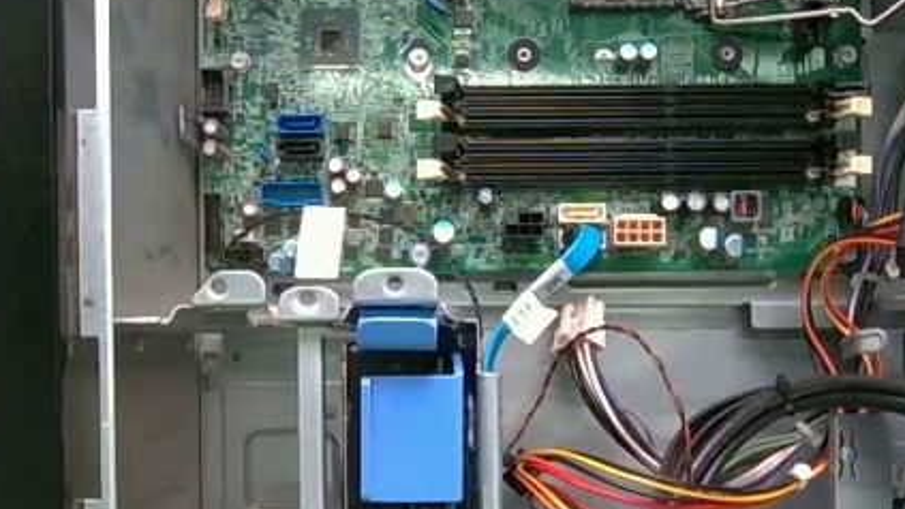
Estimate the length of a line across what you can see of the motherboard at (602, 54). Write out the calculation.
True size ≈ 24.3 cm
Edges: (202, 54), (861, 54)
Apparent size = 861 − 202 = 659 px
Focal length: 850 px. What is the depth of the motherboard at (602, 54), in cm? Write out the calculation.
Distance = focal length × true size ÷ apparent size = 850 × 24.3 ÷ 659 = 31.3 cm
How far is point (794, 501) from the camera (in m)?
0.33
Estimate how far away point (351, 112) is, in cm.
31.2
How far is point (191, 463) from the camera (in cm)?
31.3
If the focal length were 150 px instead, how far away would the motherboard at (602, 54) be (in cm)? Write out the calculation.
Distance = focal length × true size ÷ apparent size = 150 × 24.3 ÷ 659 = 5.5 cm
